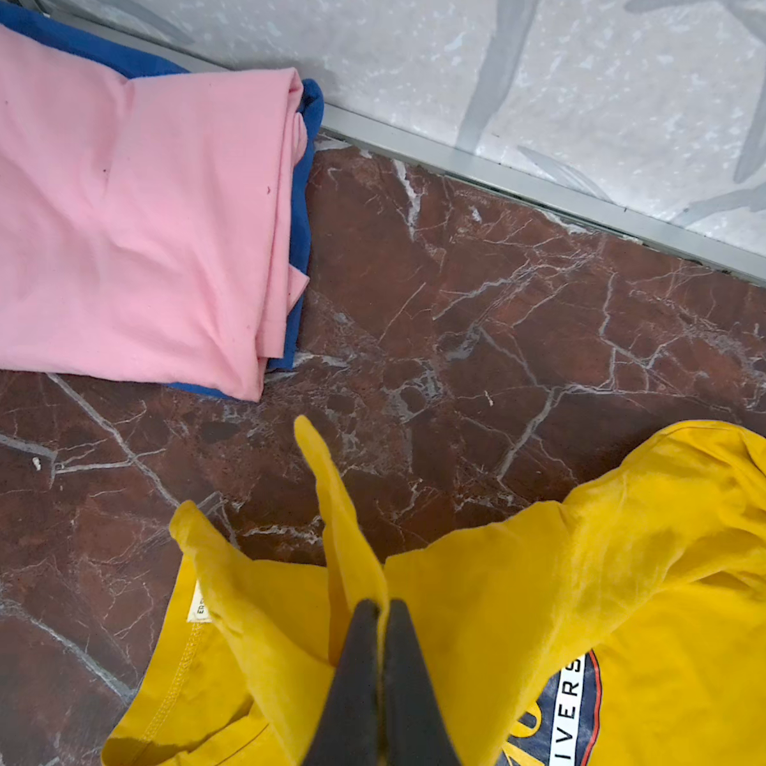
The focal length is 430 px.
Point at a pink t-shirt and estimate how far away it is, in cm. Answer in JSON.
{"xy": [104, 212], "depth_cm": 28.5}
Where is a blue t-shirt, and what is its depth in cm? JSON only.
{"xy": [312, 106], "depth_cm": 31.2}
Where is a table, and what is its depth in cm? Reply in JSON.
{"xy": [502, 299], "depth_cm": 34.5}
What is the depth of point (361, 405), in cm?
32.2
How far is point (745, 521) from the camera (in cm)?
32.2
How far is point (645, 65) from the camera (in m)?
0.276
